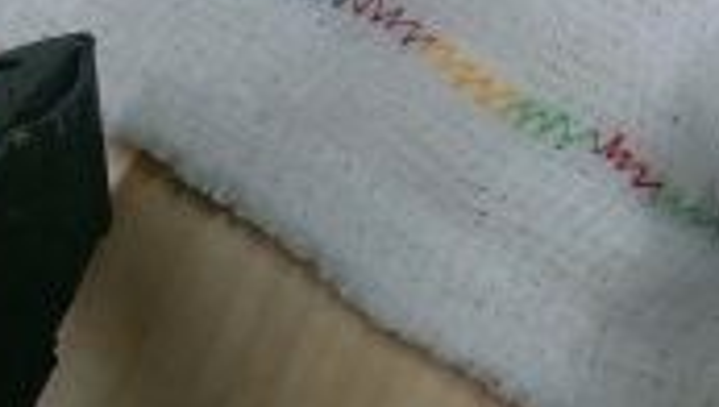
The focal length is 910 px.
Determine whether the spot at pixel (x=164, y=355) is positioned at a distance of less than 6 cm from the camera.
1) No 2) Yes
1

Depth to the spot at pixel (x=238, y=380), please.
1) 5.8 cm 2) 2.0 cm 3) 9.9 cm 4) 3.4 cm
3

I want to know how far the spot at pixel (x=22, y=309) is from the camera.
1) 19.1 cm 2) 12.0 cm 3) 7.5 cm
3

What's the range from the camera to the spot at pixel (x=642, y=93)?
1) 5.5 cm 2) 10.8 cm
2

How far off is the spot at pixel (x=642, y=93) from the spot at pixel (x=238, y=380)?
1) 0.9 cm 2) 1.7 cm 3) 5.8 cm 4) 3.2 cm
3

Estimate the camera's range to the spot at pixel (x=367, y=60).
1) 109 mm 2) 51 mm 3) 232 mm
1

